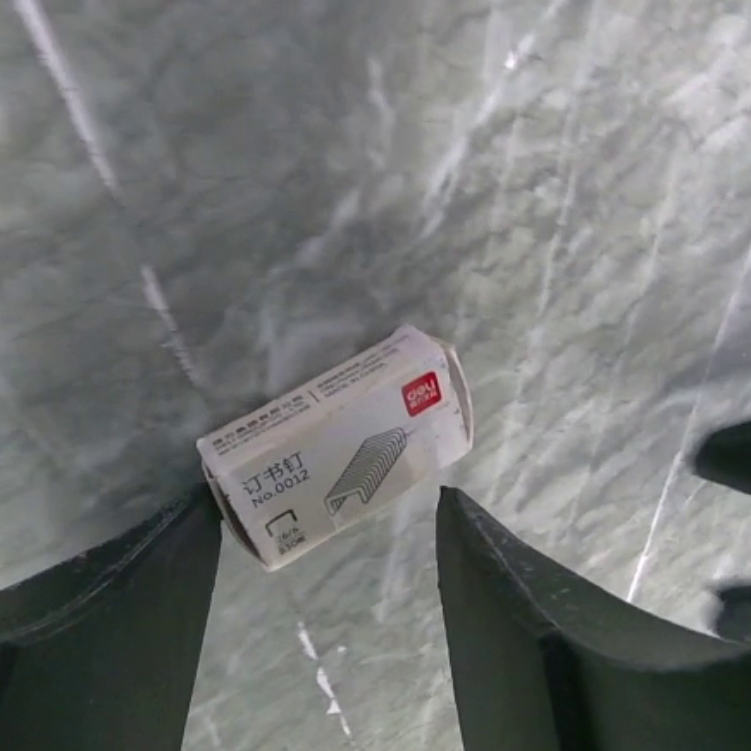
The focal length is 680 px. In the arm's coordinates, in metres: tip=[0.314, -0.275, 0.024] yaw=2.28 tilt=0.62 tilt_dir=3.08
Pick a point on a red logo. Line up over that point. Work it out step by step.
Red logo: at (421, 395)
Going straight down, the gripper lands at: (325, 497)
Offset right in the picture ≈ 0.021 m
Offset up in the picture ≈ 0.023 m
Picture right, in the arm's axes = (cos(yaw), sin(yaw)) = (cos(2.28), sin(2.28)) = (-0.651, 0.759)
Picture up, in the arm's axes = (-sin(yaw), cos(yaw)) = (-0.759, -0.651)
Move = offset right * picture right + offset up * picture up = 0.021 * (-0.651, 0.759) + 0.023 * (-0.759, -0.651) = (-0.031, 0.001) m
Goal = tip + move = (0.314, -0.275) + (-0.031, 0.001) = (0.283, -0.274) m
Distance to move = sqrt((-0.031)^2 + 0.001^2) = 0.031 m
Lined up to begin with (within 0.02 m)? 0.031 >= 0.02, so no
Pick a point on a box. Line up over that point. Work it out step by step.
Box: at (326, 455)
Going straight down, the gripper lands at: (325, 497)
Offset right in the picture ≈ -0.002 m
Offset up in the picture ≈ 0.013 m
Picture right, in the arm's axes = (cos(yaw), sin(yaw)) = (cos(2.28), sin(2.28)) = (-0.651, 0.759)
Picture up, in the arm's axes = (-sin(yaw), cos(yaw)) = (-0.759, -0.651)
Move = offset right * picture right + offset up * picture up = -0.002 * (-0.651, 0.759) + 0.013 * (-0.759, -0.651) = (-0.009, -0.010) m
Goal = tip + move = (0.314, -0.275) + (-0.009, -0.010) = (0.305, -0.285) m
Distance to move = sqrt((-0.009)^2 + (-0.010)^2) = 0.013 m
Lined up to begin with (within 0.02 m)? 0.013 < 0.02, so yes
